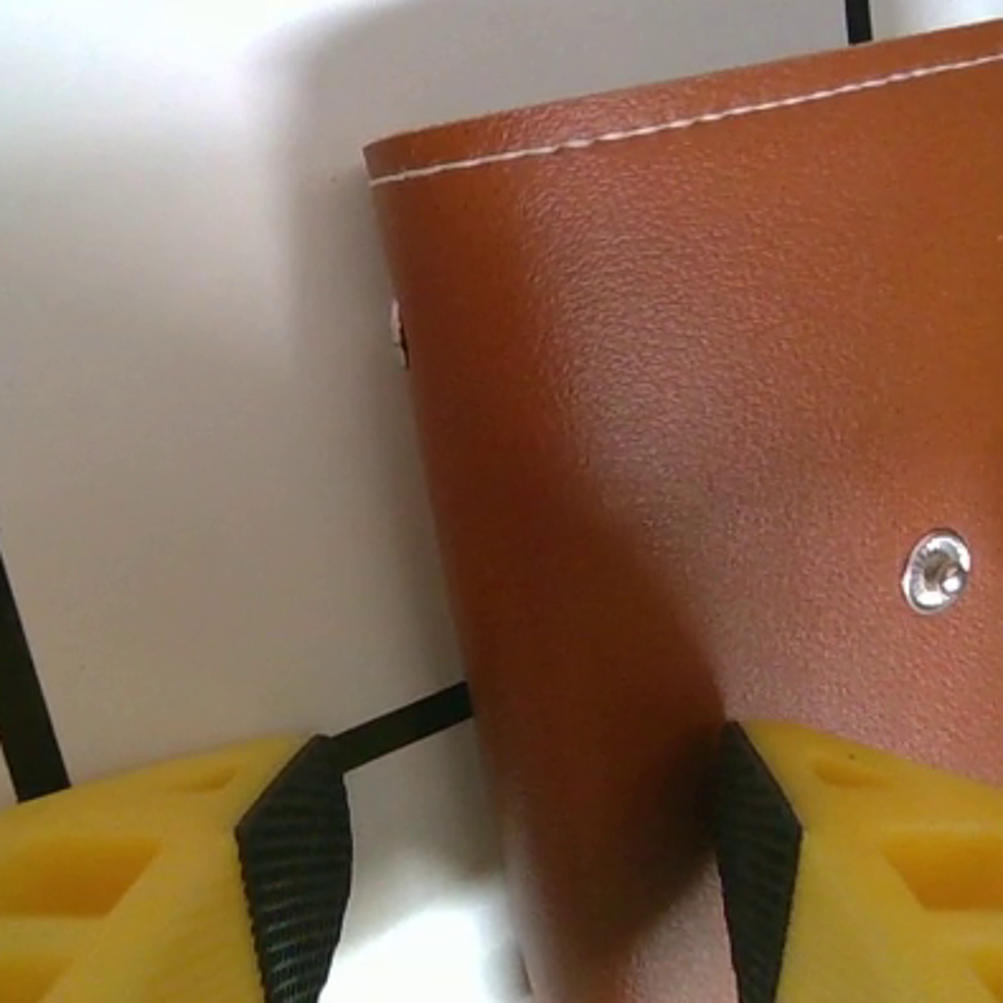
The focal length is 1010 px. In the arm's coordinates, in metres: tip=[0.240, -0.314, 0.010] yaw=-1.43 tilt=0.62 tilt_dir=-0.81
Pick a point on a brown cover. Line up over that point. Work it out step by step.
Brown cover: pixel (745, 328)
Going straight down, the gripper lands at: (520, 765)
Gap right in the image ~ 0.013 m
Gap up in the image ~ 0.042 m
Image right, in the arm's axes = (cos(yaw), sin(yaw)) = (cos(-1.43), sin(-1.43)) = (0.140, -0.990)
Image up, in the arm's axes = (-sin(yaw), cos(yaw)) = (0.990, 0.140)
Move = gap right * image right + gap up * image up = 0.013 * (0.140, -0.990) + 0.042 * (0.990, 0.140) = (0.043, -0.007) m
Goal = tip + move = (0.240, -0.314) + (0.043, -0.007) = (0.283, -0.321) m
Distance to move = sqrt(0.043**2 + (-0.007)**2) = 0.044 m
Lined up already (within 0.02 m)? 0.044 >= 0.02, so no
